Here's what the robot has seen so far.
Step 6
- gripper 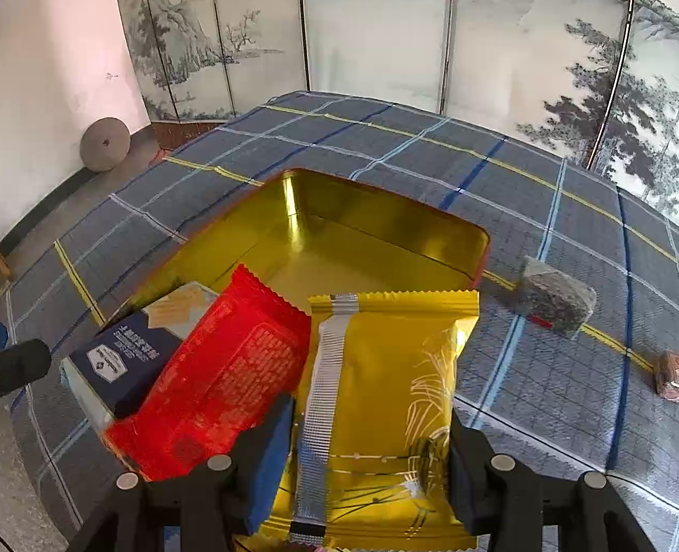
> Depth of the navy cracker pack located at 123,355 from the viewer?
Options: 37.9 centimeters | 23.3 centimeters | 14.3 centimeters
14.3 centimeters
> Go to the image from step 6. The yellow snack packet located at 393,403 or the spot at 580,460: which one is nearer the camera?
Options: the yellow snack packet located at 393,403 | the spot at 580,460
the yellow snack packet located at 393,403
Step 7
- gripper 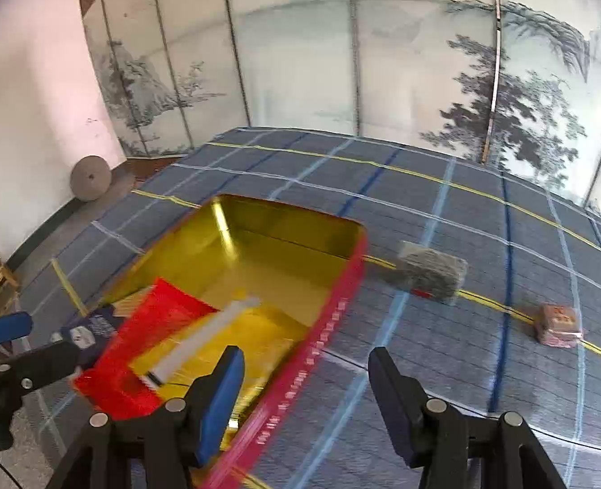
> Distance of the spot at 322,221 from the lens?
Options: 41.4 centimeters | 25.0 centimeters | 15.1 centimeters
25.0 centimeters
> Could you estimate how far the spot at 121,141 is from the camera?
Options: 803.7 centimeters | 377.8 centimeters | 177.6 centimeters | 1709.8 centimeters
177.6 centimeters
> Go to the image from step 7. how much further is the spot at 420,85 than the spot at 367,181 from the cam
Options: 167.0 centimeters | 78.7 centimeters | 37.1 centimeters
37.1 centimeters
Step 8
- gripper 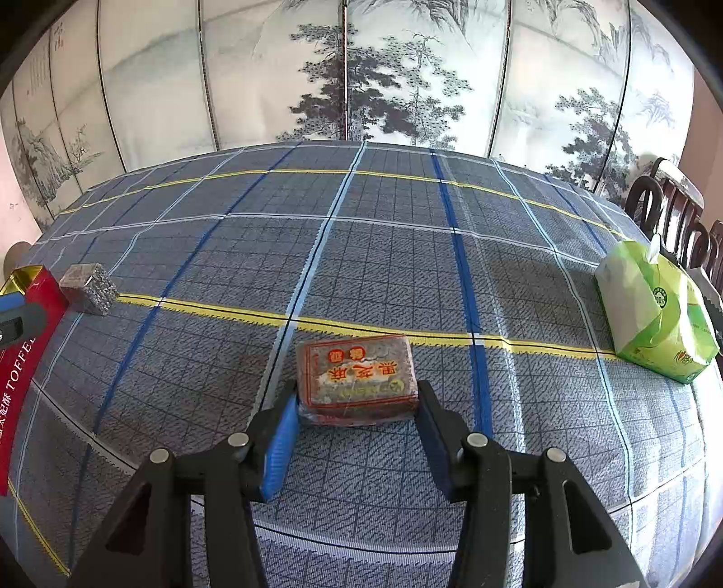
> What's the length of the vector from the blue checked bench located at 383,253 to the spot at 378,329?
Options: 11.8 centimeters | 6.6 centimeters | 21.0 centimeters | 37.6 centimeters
6.6 centimeters
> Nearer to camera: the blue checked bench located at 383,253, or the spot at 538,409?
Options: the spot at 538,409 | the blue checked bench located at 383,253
the spot at 538,409
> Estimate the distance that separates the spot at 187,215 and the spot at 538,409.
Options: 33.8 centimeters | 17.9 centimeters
33.8 centimeters
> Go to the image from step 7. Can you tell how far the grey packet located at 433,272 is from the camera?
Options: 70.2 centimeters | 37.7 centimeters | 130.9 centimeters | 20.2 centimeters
20.2 centimeters
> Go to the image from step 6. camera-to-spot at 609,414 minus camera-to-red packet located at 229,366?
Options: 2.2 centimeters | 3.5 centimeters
2.2 centimeters
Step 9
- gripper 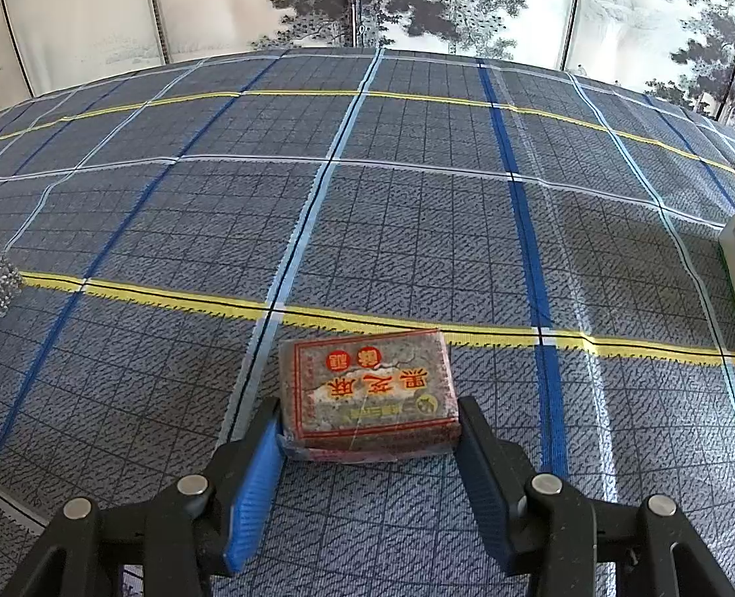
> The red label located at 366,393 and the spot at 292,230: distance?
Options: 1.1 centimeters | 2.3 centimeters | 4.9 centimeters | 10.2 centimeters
10.2 centimeters
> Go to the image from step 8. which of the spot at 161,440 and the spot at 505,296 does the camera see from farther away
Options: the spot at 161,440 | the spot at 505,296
the spot at 505,296
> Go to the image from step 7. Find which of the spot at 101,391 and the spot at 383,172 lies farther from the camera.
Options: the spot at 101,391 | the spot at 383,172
the spot at 383,172
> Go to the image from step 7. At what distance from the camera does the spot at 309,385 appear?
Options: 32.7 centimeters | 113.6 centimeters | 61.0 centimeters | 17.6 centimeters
17.6 centimeters
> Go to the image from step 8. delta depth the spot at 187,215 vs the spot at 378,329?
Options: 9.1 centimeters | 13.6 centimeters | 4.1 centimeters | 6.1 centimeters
9.1 centimeters
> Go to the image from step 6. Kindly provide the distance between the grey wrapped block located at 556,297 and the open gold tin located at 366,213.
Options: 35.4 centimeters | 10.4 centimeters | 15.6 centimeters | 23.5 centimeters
15.6 centimeters
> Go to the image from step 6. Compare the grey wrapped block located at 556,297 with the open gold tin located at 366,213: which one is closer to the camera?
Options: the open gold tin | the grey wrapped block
the grey wrapped block
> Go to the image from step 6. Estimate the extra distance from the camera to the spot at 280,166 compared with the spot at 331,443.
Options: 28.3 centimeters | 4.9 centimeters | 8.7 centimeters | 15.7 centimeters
28.3 centimeters
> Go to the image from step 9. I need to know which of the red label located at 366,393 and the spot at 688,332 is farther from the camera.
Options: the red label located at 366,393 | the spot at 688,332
the spot at 688,332
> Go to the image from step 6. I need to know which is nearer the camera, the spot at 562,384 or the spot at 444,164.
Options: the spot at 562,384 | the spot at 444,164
the spot at 562,384
